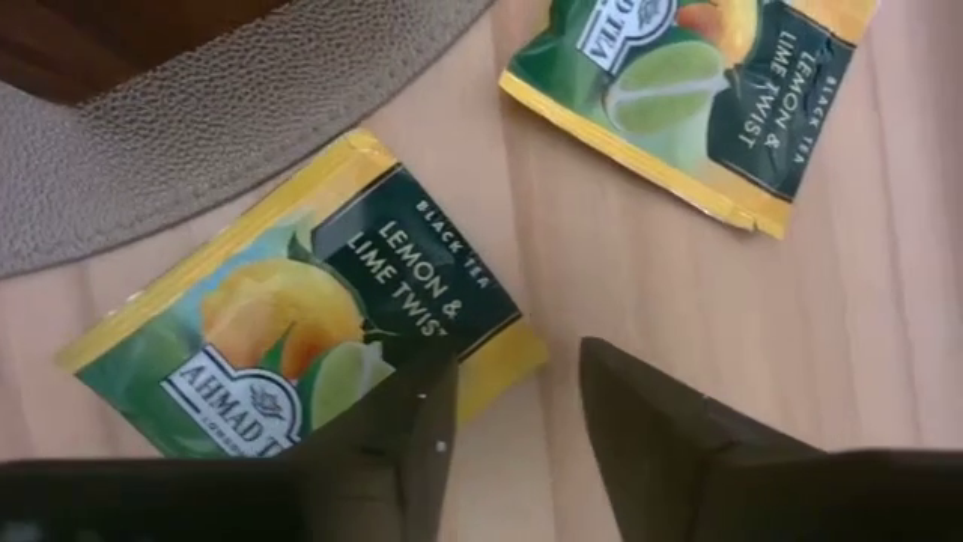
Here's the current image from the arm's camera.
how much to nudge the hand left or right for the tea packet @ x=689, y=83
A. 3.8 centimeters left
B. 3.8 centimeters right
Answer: B
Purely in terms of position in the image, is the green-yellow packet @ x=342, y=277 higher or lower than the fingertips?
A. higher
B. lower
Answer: A
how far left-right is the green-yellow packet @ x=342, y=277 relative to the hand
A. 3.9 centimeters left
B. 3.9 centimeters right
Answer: A
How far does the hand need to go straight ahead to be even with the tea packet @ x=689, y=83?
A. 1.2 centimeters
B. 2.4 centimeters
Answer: B
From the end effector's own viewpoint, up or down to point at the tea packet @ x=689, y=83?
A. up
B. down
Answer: A
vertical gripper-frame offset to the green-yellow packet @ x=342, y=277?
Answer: 1.9 centimeters up.
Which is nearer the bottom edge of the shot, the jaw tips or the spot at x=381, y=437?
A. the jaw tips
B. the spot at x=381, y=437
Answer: B
